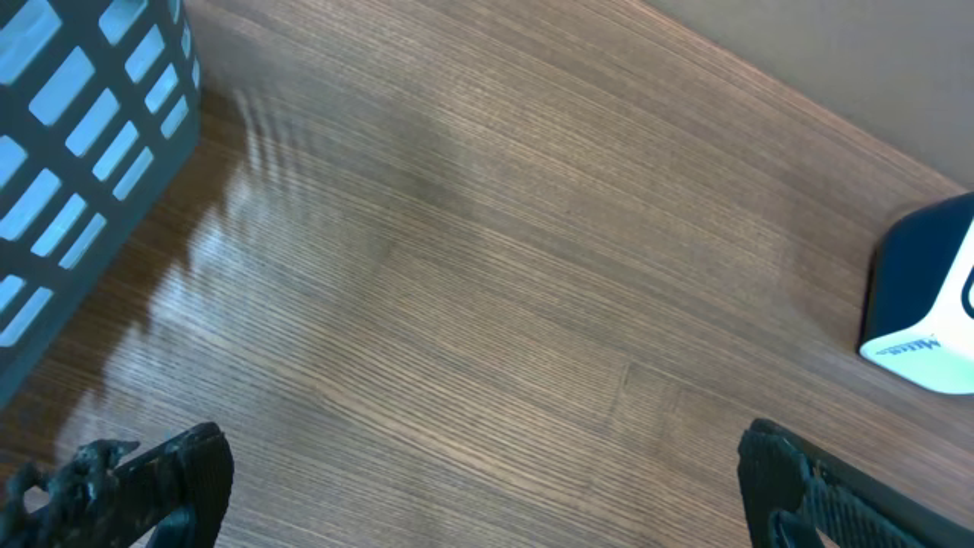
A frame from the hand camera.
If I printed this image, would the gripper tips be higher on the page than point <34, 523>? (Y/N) Y
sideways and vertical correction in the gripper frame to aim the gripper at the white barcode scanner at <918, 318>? right 0.275 m, down 0.090 m
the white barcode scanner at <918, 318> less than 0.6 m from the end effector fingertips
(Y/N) Y
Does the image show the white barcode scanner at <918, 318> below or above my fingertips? above
